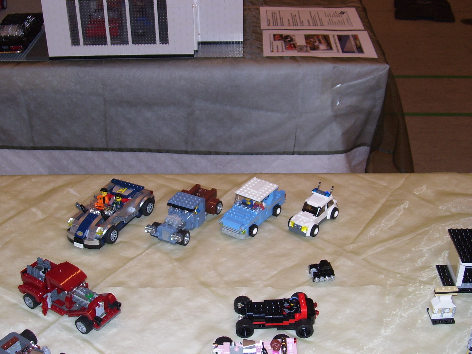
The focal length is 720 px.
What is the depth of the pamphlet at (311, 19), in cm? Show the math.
Edges: (260, 17), (360, 19)
Actual size ≈ 29.9 cm
Size in pixels = √((360 − 260)² + (19 − 17)²) = 100 px
Distance from the camera = focal length × actual size ÷ size in pixels = 720 × 29.9 ÷ 100 = 215.3 cm
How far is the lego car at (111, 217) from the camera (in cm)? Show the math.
Edges: (72, 242), (152, 190)
Actual size ≈ 16.0 cm
Size in pixels = √((152 − 72)² + (242 − 190)²) = 95 px
Distance from the camera = focal length × actual size ÷ size in pixels = 720 × 16.0 ÷ 95 = 121.3 cm
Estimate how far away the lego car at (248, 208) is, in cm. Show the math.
Edges: (269, 181), (237, 238)
Actual size ≈ 10.8 cm
Size in pixels = √((269 − 237)² + (238 − 181)²) = 65 px
Distance from the camera = focal length × actual size ÷ size in pixels = 720 × 10.8 ÷ 65 = 119.6 cm
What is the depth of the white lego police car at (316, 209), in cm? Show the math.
Edges: (333, 185), (295, 232)
Actual size ≈ 9.9 cm
Size in pixels = √((333 − 295)² + (232 − 185)²) = 60 px
Distance from the camera = focal length × actual size ÷ size in pixels = 720 × 9.9 ÷ 60 = 118.8 cm
